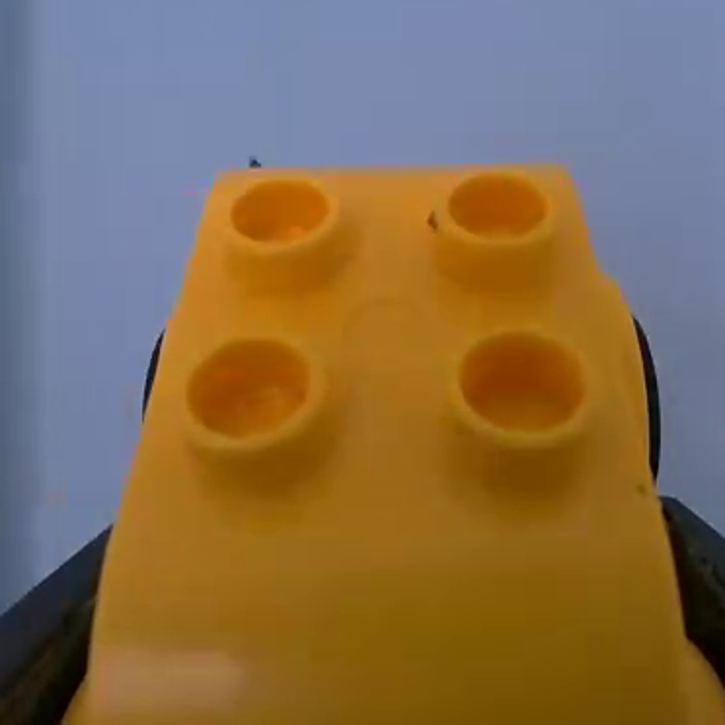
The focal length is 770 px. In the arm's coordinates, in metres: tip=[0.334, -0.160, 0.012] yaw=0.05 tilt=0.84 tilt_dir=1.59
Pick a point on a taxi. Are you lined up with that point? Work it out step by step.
Taxi: pixel (382, 509)
Spot straight below the gripper: (409, 546)
Error right in the picture ≈ -0.003 m
Error up in the picture ≈ 0.001 m
Picture right, in the arm's axes = (cos(yaw), sin(yaw)) = (cos(0.05), sin(0.05)) = (0.999, 0.050)
Picture up, in the arm's axes = (-sin(yaw), cos(yaw)) = (-0.050, 0.999)
Move = error right × picture right + error up × picture up = -0.003 × (0.999, 0.050) + 0.001 × (-0.050, 0.999) = (-0.003, 0.001) m
Target = tip + move = (0.334, -0.160) + (-0.003, 0.001) = (0.331, -0.159) m
Length of the move = √((-0.003)² + 0.001²) = 0.003 m
Lined up (within 0.02 m)? 0.003 < 0.02, so yes
